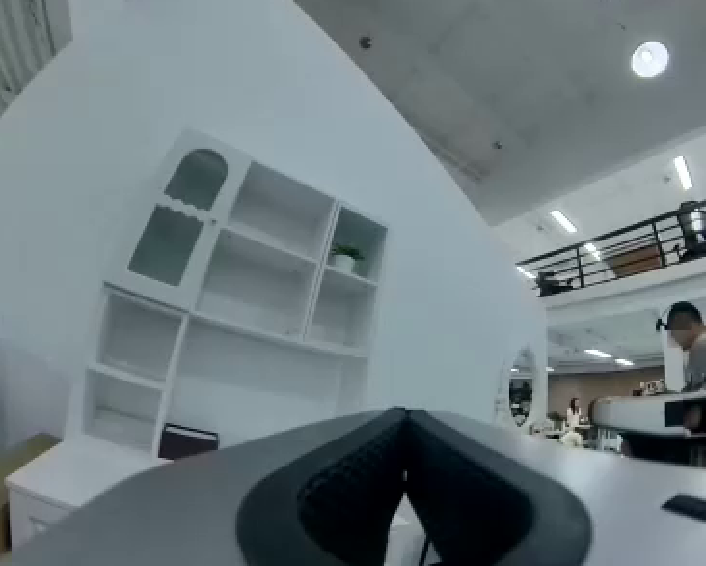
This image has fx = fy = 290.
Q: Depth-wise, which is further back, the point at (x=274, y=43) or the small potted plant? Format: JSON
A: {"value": "point at (x=274, y=43)"}
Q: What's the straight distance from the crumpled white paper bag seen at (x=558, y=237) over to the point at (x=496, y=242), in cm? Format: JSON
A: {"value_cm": null}
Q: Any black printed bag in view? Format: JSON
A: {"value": false}
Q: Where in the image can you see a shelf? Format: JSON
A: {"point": [242, 284]}
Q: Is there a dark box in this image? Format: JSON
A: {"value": true}
